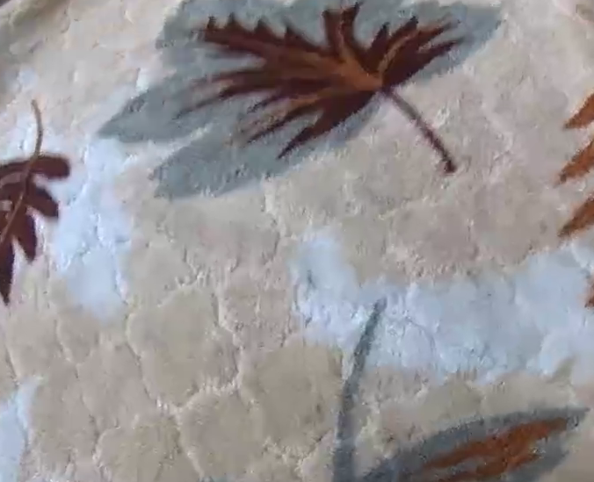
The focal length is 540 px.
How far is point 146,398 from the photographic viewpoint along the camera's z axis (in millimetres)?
171

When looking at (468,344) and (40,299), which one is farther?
(40,299)

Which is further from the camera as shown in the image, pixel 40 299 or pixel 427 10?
pixel 427 10

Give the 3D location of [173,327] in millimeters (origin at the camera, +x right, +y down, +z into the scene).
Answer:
(-42, 27, 179)

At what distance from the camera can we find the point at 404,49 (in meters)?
0.21

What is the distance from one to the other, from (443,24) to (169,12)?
134mm

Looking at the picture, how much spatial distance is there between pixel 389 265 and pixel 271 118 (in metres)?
0.08

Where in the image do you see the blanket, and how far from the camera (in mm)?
[328, 266], 177 mm

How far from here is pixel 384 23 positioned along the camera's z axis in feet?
0.73

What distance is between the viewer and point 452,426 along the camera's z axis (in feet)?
0.49

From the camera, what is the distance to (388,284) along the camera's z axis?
171 millimetres

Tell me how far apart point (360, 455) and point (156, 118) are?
157mm

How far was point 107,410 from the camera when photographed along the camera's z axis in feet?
0.57

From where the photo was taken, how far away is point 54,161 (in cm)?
22.4

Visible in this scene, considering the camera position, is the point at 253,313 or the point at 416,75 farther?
the point at 416,75

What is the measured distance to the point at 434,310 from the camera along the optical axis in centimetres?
16.4

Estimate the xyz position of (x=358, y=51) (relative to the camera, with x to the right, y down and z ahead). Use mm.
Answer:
(22, -80, 217)

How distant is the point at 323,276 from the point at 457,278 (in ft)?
0.14
